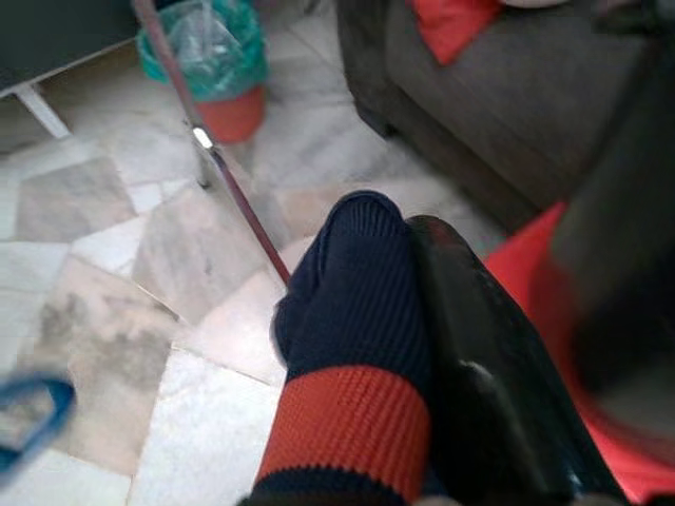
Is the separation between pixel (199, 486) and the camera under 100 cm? Yes
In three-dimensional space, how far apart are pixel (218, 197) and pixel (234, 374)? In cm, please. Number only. 43.7
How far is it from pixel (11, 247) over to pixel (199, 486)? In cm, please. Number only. 73.7
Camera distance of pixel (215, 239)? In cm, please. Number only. 97.5
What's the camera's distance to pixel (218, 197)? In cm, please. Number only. 103.6
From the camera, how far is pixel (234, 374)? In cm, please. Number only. 81.9
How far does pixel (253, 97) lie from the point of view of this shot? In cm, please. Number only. 104.0
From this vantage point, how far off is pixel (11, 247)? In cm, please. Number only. 100.4
